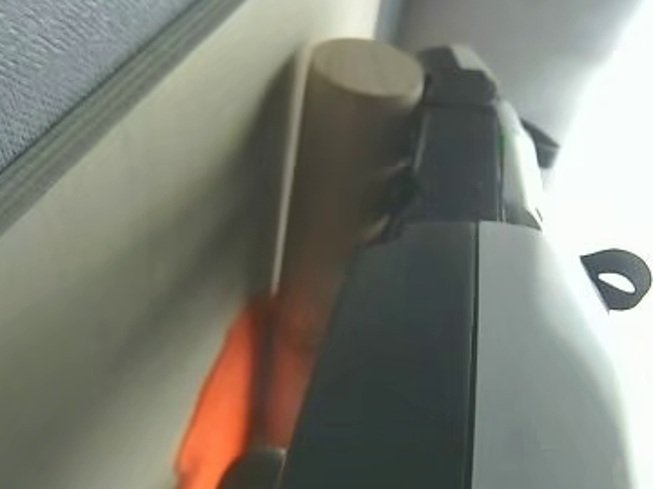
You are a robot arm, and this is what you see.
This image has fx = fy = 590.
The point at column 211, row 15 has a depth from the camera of 4.1 in.
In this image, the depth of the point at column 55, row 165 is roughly 3.1 in.
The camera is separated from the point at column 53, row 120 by 3.2 in.
